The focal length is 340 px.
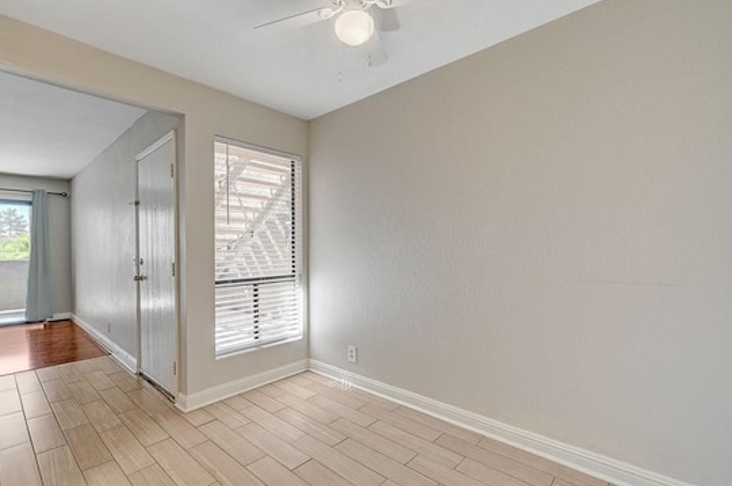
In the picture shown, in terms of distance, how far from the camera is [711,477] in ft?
5.51

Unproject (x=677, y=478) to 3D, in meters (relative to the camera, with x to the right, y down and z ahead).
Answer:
(1.49, 1.14, 1.75)

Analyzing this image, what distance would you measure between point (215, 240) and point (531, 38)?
8.54 feet

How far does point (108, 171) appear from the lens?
13.6 feet

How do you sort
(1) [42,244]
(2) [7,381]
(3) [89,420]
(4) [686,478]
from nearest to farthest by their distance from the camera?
(4) [686,478], (3) [89,420], (2) [7,381], (1) [42,244]

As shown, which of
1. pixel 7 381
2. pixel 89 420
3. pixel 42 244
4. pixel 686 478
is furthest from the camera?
pixel 42 244

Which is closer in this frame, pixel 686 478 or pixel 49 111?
pixel 686 478

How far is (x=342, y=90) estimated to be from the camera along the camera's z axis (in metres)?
2.84

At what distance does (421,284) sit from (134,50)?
8.34ft

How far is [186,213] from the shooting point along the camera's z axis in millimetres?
2563

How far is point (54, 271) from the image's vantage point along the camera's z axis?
577cm

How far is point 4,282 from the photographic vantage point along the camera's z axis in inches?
217

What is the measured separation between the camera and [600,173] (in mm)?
1954

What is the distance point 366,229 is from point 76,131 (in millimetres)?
3461

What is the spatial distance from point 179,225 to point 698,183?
3.15 m

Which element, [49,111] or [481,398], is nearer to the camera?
[481,398]

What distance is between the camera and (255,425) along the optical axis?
2.32 m

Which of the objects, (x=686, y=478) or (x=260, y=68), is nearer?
(x=686, y=478)

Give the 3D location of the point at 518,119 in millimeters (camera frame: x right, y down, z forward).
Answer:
(933, -758, 2224)

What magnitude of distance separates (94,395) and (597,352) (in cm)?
371

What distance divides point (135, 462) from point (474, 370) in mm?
2176

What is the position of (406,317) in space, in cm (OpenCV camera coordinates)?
(31, 59, 272)

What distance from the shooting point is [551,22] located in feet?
6.89
